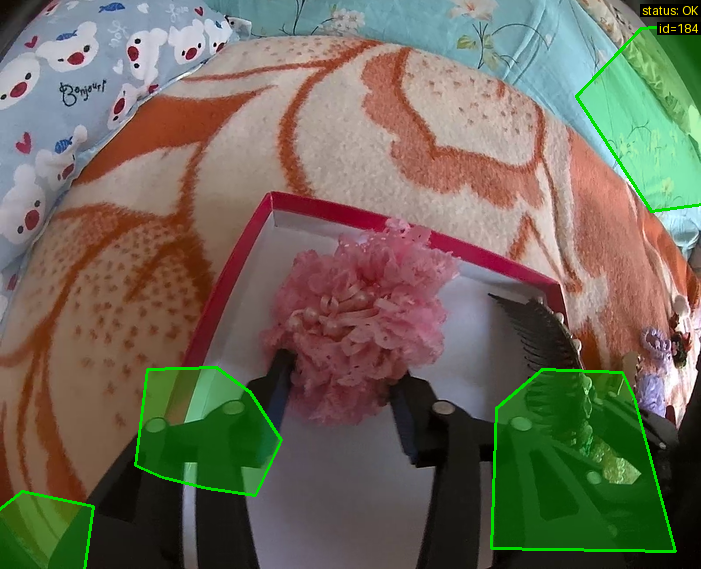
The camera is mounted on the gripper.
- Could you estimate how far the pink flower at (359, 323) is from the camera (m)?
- 0.099 m
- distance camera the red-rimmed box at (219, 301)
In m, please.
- 0.117 m
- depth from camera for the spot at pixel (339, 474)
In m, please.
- 0.105 m
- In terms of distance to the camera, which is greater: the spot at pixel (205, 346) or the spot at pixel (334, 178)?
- The spot at pixel (334, 178)
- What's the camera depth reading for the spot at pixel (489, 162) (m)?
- 0.227 m
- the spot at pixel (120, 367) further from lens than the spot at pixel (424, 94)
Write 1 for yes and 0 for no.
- 0
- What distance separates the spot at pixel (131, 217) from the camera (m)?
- 0.157 m
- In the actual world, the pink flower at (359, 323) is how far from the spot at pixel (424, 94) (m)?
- 0.294 m
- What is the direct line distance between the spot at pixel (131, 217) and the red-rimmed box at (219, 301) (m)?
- 0.124 m
